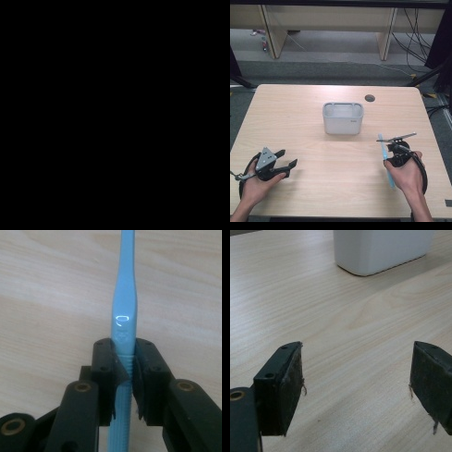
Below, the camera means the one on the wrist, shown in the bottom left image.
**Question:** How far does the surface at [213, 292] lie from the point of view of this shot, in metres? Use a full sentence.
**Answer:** The range from the camera to the surface at [213, 292] is 0.157 m.

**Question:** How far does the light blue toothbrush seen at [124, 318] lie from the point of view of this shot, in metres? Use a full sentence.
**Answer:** The range from the camera to the light blue toothbrush seen at [124, 318] is 0.095 m.

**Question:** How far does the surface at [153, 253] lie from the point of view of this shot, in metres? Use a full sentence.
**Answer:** The range from the camera to the surface at [153, 253] is 0.165 m.

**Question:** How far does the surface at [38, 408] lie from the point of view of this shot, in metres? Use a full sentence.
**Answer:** The range from the camera to the surface at [38, 408] is 0.161 m.

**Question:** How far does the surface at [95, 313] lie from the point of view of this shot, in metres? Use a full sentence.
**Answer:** The range from the camera to the surface at [95, 313] is 0.164 m.

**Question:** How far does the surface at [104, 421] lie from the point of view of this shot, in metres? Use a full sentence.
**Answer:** The range from the camera to the surface at [104, 421] is 0.079 m.

